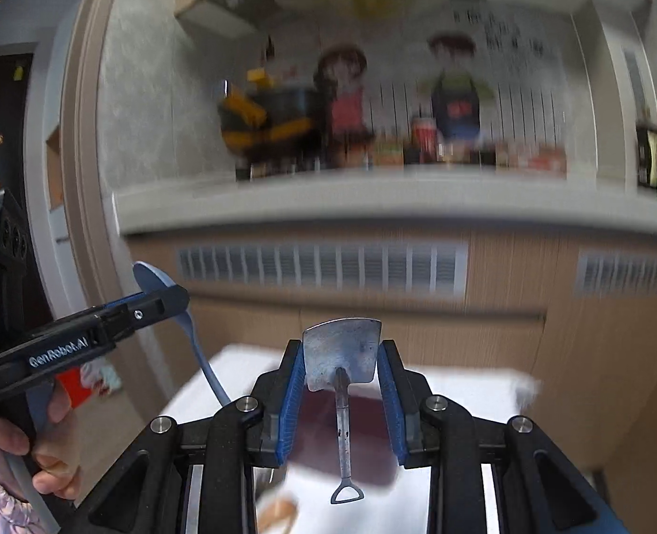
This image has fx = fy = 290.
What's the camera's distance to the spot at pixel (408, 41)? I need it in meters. About 0.75 m.
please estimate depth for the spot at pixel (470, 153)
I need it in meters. About 0.57 m.
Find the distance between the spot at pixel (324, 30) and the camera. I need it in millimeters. About 822 mm.
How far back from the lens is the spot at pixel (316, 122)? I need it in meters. About 0.65 m.
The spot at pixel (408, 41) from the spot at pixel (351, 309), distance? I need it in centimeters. About 91 cm.
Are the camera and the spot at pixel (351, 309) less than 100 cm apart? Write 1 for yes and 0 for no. 1
